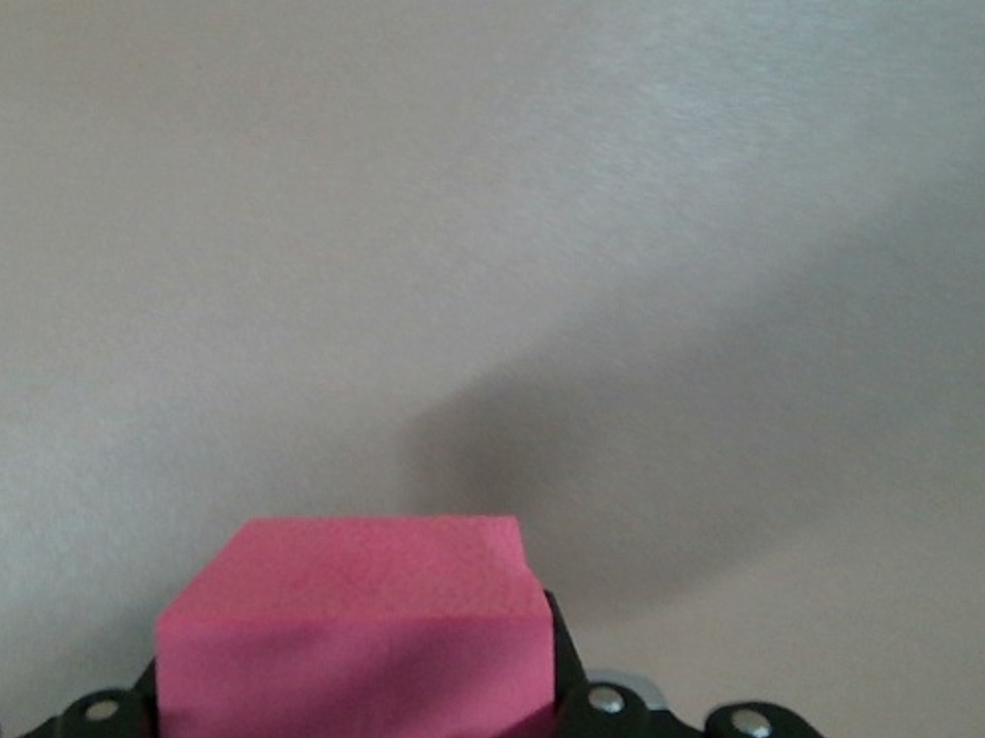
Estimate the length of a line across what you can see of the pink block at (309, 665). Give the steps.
Physical span ~ 6.4 cm
Endpoints: (158, 665), (552, 665)
Apparent span = 552 - 158 = 394 px
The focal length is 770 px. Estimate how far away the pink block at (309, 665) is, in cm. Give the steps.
Depth = focal length * physical span / apparent span = 770 * 6.4 / 394 = 12.5 cm
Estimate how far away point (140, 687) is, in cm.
12.0
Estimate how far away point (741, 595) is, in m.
0.222
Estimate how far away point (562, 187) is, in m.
0.222
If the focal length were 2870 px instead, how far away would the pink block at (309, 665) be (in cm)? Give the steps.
Depth = focal length * physical span / apparent span = 2870 * 6.4 / 394 = 46.6 cm
